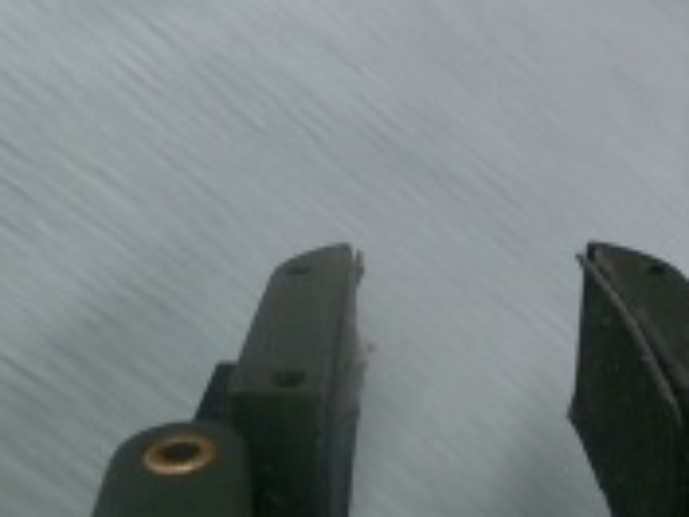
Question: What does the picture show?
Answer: Two dark gripper fingers are held apart over a plain, pale grey surface with blurry diagonal streaks.

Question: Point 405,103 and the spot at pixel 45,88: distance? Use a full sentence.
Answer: A string stretched from point 405,103 to the spot at pixel 45,88 would measure 8.7 cm.

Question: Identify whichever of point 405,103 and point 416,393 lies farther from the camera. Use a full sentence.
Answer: In terms of distance to the camera, between point 405,103 and point 416,393 the larger belongs to point 405,103.

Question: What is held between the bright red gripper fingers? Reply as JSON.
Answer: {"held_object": null, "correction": "The gripper fingers are dark, nearly black, not bright red, and nothing is visible between them."}

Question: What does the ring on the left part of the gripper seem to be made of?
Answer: It seems to be made of a brass- or copper-coloured metal.

